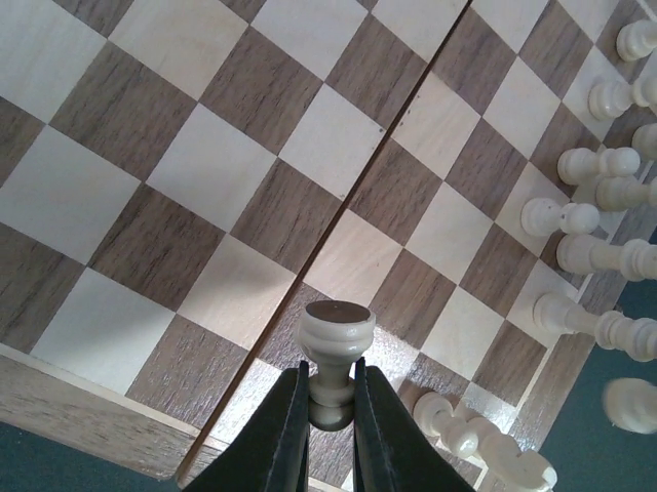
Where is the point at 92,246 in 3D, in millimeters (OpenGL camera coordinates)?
(-72, 0, -121)

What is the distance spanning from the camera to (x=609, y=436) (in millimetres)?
233

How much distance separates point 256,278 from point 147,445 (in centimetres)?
6.5

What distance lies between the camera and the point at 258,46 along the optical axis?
130 mm

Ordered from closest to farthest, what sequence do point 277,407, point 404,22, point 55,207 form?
point 277,407 → point 55,207 → point 404,22

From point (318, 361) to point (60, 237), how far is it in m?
0.088

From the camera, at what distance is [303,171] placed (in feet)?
0.454

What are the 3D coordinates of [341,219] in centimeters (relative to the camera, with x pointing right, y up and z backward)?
(0.4, 1.0, -14.4)

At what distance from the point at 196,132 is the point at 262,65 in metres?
0.031

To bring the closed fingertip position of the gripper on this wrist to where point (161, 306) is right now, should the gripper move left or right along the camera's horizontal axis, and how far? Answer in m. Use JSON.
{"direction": "left", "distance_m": 0.055}

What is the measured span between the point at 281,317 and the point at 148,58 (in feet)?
0.303

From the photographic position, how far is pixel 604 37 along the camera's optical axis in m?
0.175

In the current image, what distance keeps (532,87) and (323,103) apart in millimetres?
91

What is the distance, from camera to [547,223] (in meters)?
0.161

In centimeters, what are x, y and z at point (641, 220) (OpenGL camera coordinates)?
(15.1, 1.3, -19.3)

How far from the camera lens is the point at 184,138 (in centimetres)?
12.6

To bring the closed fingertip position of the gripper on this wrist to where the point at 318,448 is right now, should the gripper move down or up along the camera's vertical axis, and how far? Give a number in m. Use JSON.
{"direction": "down", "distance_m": 0.042}

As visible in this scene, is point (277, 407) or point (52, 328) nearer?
point (277, 407)

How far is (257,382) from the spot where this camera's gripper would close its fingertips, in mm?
53

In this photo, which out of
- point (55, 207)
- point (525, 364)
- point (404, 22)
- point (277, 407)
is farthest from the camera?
point (525, 364)

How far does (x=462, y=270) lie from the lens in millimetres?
163

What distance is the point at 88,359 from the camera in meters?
0.123

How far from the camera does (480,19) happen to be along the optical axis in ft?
0.507

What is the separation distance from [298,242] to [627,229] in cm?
16.2

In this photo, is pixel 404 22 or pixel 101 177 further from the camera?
pixel 404 22

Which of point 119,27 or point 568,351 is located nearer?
point 119,27

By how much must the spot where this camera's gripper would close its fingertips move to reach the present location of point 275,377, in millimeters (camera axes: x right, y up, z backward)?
(-20, -13, -46)
